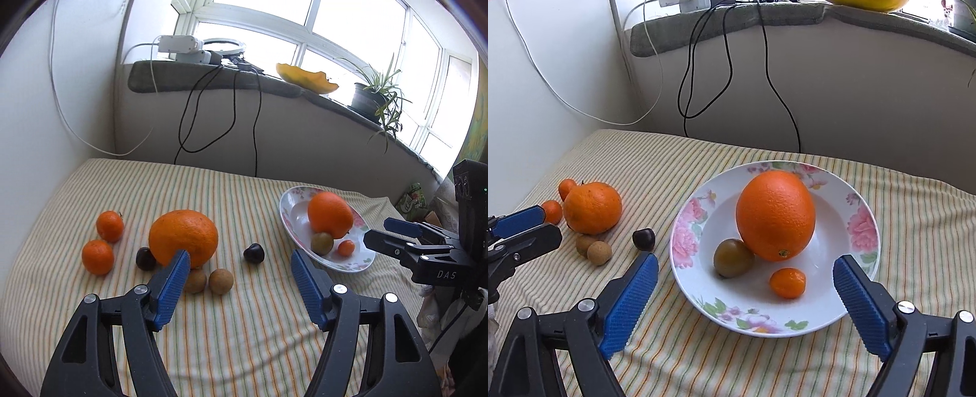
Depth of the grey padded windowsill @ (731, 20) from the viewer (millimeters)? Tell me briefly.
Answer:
334mm, roughly.
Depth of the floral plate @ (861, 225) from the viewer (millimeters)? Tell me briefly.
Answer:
192mm, roughly.
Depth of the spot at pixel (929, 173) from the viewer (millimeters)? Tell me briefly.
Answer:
366mm, roughly.
